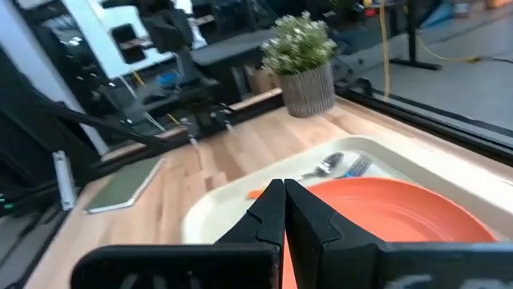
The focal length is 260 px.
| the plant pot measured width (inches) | 5.3 |
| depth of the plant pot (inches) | 25.5 |
